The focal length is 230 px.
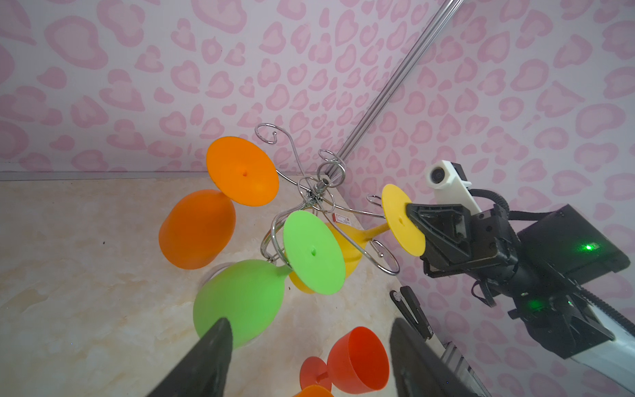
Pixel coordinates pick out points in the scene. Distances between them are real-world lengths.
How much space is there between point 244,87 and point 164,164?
0.278 meters

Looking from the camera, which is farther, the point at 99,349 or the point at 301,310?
the point at 301,310

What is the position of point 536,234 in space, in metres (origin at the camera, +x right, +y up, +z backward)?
(0.255, -0.039, -0.278)

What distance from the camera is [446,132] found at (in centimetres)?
74.8

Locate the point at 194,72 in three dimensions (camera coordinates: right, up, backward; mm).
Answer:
(-256, 244, -469)

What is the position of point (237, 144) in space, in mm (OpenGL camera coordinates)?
(-82, 51, -232)

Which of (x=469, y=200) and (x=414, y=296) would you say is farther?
(x=414, y=296)

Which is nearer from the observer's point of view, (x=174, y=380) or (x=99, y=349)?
(x=174, y=380)

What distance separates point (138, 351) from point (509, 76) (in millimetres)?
998

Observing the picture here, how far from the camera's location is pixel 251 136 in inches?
26.42

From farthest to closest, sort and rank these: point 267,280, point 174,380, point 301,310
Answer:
1. point 301,310
2. point 267,280
3. point 174,380

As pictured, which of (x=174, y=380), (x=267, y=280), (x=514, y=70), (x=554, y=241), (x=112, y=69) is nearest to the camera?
(x=174, y=380)

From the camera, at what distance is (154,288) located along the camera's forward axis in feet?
1.338

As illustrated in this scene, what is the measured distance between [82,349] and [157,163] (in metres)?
0.385

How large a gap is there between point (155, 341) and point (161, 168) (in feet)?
1.277

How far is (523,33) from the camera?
2.016ft

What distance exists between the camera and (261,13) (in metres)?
0.462

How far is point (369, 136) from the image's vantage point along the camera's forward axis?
0.926 meters

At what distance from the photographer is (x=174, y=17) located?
391 millimetres

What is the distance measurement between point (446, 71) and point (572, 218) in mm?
628

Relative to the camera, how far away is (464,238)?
0.851 feet

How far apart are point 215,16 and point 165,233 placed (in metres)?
0.387

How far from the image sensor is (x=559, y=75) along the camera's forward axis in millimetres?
580
